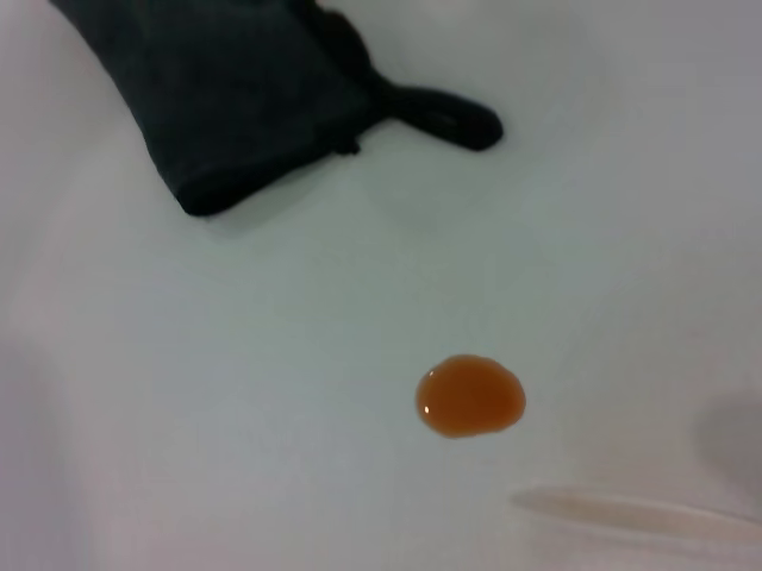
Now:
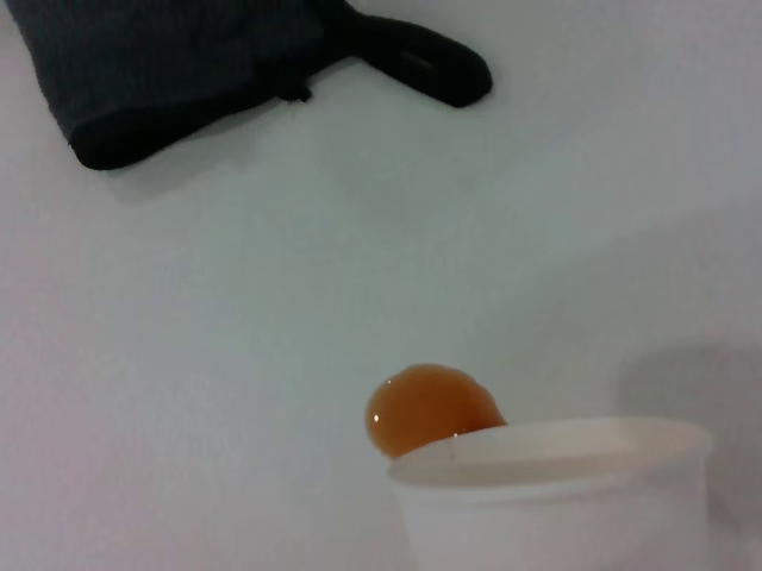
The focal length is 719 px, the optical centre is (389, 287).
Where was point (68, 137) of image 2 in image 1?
[175, 192]
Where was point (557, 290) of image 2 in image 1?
[566, 291]
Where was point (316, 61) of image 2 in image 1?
[362, 122]
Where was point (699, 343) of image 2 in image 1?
[685, 328]
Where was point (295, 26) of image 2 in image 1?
[346, 97]
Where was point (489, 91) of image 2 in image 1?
[502, 135]
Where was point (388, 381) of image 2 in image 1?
[432, 371]
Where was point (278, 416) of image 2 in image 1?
[345, 403]
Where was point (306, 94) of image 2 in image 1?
[356, 148]
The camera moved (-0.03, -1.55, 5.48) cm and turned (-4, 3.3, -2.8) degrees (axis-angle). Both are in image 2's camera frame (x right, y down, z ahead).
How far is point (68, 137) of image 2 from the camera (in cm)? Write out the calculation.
In image 1: (175, 192)
Lens distortion: small
Without the rotation = (175, 192) rotated by (4, -3.3, 2.8) degrees = (132, 126)
Disparity in x = 132 - 68 = 64 px
Pixels from centre = 132 - 389 = -257 px
Depth = (focal length * move right - pixels from centre * move ahead) / disparity = (719 * (-0.03) - (-257) * 5.48) / 64 = (-21.57 - (-1408.36)) / 64 = 1386.79 / 64 = 21.7 cm
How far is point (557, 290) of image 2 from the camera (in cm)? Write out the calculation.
In image 1: (566, 291)
Lens distortion: small
Without the rotation = (566, 291) rotated by (4, -3.3, 2.8) degrees = (524, 249)
Disparity in y = 249 - 290 = -41 px
Pixels from centre = 249 - 287 = -38 px
Depth = (focal length * move down - pixels from centre * move ahead) / disparity = (719 * (-1.55) - (-38) * 5.48) / (-41) = (-1114.45 - (-208.24)) / (-41) = -906.21 / (-41) = 22.1 cm
